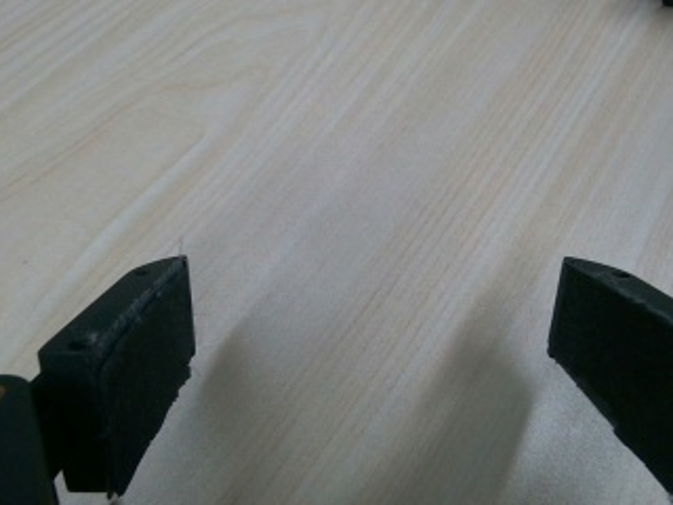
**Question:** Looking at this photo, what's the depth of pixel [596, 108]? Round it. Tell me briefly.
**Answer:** Pixel [596, 108] appears at a camera distance of 14 centimetres.

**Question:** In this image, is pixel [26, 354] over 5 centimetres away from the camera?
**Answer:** yes

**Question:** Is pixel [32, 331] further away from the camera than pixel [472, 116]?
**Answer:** no

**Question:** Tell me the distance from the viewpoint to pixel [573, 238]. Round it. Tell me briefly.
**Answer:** Pixel [573, 238] appears at a camera distance of 13 centimetres.

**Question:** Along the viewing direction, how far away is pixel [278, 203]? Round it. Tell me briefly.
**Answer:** Seen from the camera, pixel [278, 203] lies at a depth of 13 centimetres.

